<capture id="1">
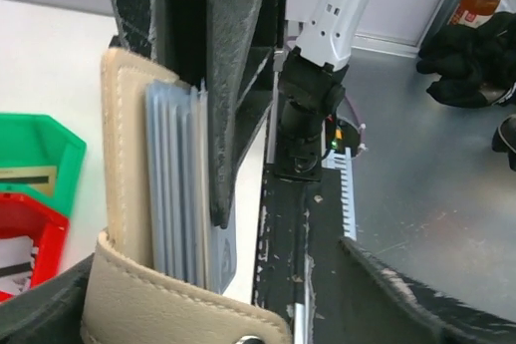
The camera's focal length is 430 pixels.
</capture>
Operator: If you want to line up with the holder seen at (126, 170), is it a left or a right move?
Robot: left
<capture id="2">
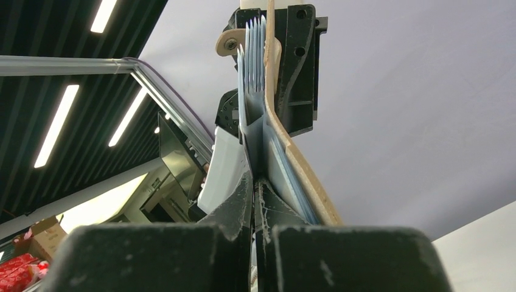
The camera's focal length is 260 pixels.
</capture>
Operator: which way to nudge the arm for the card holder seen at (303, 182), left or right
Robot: right
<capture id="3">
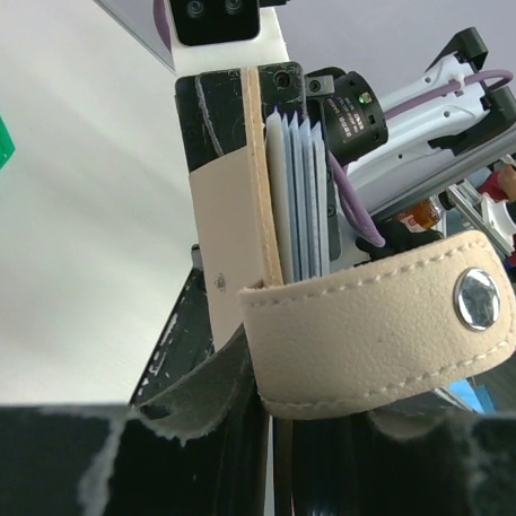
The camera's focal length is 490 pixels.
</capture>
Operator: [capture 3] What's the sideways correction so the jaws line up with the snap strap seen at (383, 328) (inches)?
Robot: right 0.5
